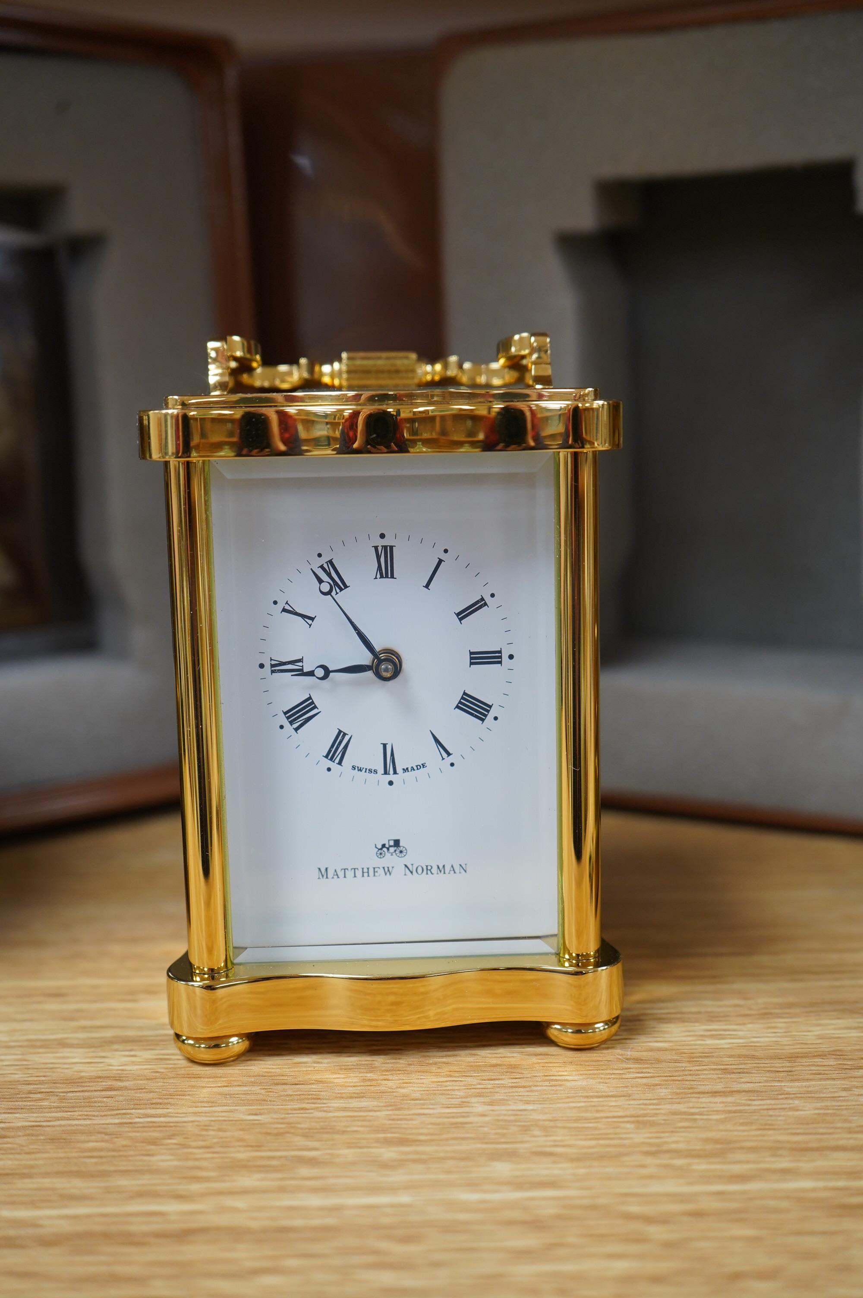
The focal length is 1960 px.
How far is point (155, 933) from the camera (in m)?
0.389
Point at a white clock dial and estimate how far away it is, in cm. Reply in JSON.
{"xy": [389, 705], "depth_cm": 33.4}
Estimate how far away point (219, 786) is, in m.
0.331
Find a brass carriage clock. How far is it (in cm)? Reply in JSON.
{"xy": [384, 697], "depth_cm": 33.4}
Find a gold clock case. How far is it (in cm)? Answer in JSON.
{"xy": [388, 984], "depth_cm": 33.0}
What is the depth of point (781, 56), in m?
0.419
